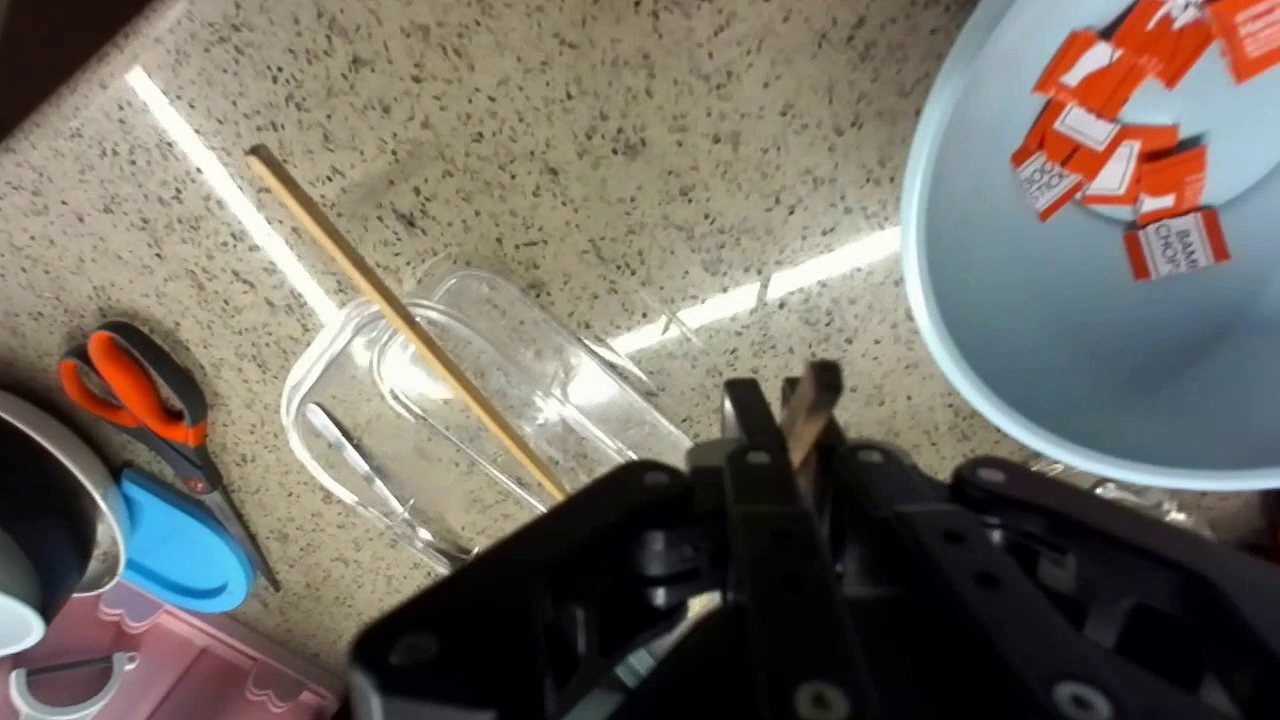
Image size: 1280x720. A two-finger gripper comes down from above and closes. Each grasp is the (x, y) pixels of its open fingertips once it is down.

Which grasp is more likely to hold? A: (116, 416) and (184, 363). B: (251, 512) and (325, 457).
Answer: A

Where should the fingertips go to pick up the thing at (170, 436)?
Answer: [[73, 331], [218, 433]]

